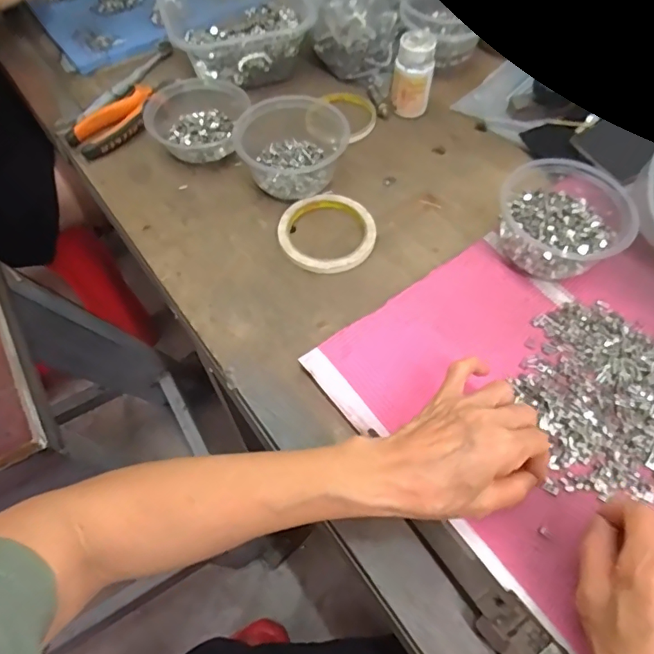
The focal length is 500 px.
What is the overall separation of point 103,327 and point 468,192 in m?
0.605

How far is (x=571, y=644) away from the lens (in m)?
0.323

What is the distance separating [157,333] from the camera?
1.251 metres

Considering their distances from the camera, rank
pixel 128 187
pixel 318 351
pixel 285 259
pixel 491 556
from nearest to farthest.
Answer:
pixel 491 556 → pixel 318 351 → pixel 285 259 → pixel 128 187

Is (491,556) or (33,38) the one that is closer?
(491,556)

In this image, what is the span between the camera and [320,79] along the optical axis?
663 millimetres

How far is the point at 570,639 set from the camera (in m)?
0.324

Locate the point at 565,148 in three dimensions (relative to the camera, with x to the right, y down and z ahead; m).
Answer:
(0.262, -0.196, 0.551)

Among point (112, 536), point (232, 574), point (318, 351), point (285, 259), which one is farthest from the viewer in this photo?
point (232, 574)

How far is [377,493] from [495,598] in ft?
0.352

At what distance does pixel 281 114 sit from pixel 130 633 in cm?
91.3

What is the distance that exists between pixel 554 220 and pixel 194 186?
371 mm

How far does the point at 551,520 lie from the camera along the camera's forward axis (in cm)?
36.4

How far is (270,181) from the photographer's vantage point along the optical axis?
0.531 meters

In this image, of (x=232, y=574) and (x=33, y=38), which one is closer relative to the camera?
(x=33, y=38)

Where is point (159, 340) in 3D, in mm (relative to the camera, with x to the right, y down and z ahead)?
(-416, 34, 1243)

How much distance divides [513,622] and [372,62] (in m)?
0.604

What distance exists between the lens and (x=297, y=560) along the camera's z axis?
38.89 inches

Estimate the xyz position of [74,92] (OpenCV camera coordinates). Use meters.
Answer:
(-0.316, -0.294, 0.628)

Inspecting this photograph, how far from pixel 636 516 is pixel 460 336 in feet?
0.642

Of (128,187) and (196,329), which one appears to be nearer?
(196,329)

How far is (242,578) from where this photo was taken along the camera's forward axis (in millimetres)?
971

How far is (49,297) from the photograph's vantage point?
710 millimetres
